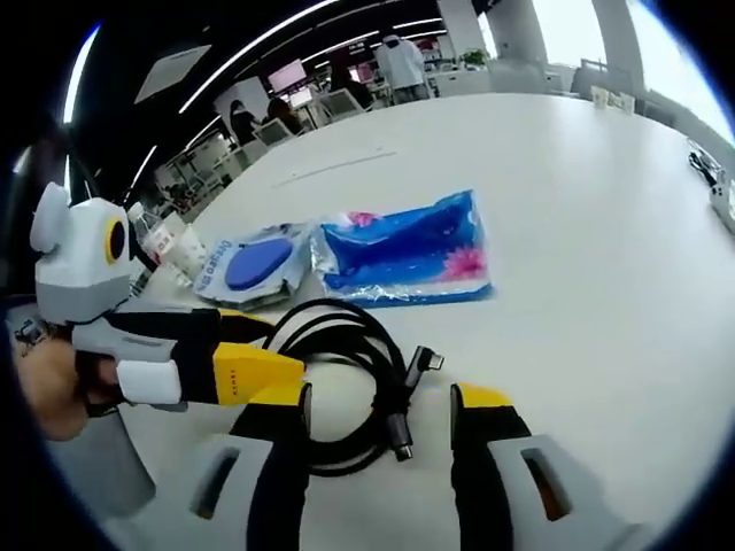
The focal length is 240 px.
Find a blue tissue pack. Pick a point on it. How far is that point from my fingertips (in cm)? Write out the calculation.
Where the fingertips would meet: at (398, 379), depth ≈ 12.8 cm
Blue tissue pack: at (408, 247), depth ≈ 18.5 cm
Ahead = object depth - fingertip depth = 18.5 - 12.8 = 5.7 cm
Right of the fingertips ≈ 1.2 cm
Down from the fingertips ≈ -8.1 cm
Total distance = √(ahead² + right² + down²) = √(5.7² + 1.2² + (-8.1)²) = 10.0 cm
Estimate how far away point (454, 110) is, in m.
0.502
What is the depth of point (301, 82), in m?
2.384
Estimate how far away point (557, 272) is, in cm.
14.2
